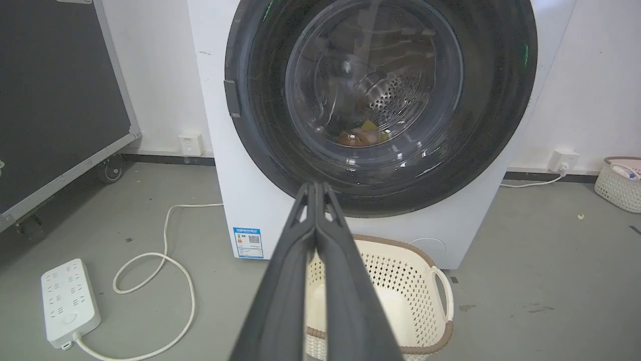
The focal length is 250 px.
the door near (380, 95) or the spot at pixel (270, 185) farther away: The spot at pixel (270, 185).
the spot at pixel (243, 117) camera range: 43.7 centimetres.
the spot at pixel (413, 184) observed depth: 47.7 centimetres.
depth reading for the spot at pixel (490, 304): 60.8 centimetres.
farther from camera (the spot at pixel (200, 183) vs the spot at pixel (254, 62)): The spot at pixel (200, 183).
the door near (380, 95) to the spot at pixel (243, 117) straight line: 26.0 centimetres.
the spot at pixel (280, 69) z-depth: 42.4 centimetres.
